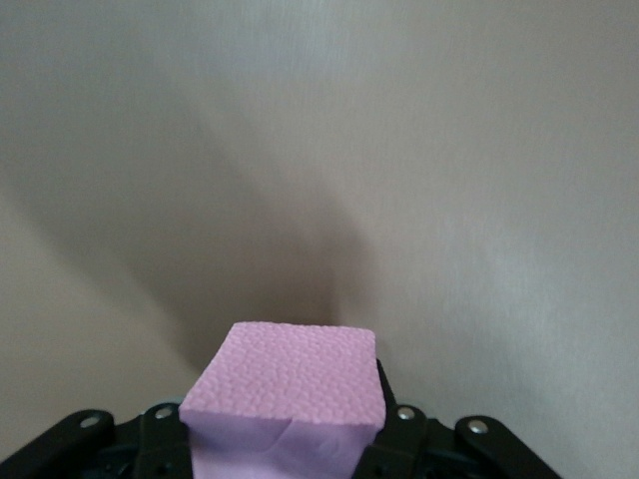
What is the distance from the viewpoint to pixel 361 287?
0.591 ft

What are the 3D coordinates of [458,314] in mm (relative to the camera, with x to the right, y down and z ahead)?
(64, 33, 180)

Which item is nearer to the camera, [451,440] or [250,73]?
[451,440]

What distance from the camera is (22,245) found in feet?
0.612

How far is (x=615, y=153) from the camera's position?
0.161 meters

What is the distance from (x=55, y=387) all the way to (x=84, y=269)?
0.070 meters

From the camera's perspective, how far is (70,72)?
0.168 m

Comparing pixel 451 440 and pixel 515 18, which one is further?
pixel 515 18

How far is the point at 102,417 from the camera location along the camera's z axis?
0.357 feet

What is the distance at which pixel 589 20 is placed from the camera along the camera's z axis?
151 mm

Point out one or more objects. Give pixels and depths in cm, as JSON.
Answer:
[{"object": "small matte pink foam cube", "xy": [284, 394], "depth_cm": 11.2}]

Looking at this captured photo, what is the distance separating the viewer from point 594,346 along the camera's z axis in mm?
179

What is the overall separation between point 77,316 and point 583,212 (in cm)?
24.3

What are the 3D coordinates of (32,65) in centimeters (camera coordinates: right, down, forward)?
(-12.7, -7.8, 16.8)

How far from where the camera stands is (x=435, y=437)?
109 millimetres

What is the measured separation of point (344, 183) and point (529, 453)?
11.7cm

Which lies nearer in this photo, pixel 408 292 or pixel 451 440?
pixel 451 440

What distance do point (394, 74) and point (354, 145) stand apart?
33mm
